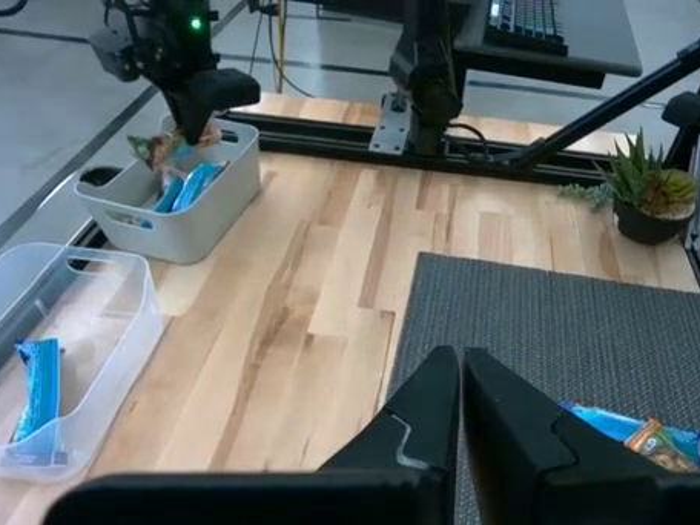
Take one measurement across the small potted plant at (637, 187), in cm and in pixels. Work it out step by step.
Physical span ≈ 11.8 cm
Opposite edges: (611, 162), (680, 228)
Span in the image = √((680 - 611)² + (228 - 162)²) = 95 px
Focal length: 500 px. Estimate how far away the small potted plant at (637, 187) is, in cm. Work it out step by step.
Distance from the camera = focal length × physical span / span in the image = 500 × 11.8 / 95 = 62.1 cm
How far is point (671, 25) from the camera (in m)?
3.215
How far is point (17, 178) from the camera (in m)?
2.001
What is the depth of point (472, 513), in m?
0.403
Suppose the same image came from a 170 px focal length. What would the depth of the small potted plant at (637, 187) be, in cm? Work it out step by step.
Distance from the camera = focal length × physical span / span in the image = 170 × 11.8 / 95 = 21.1 cm
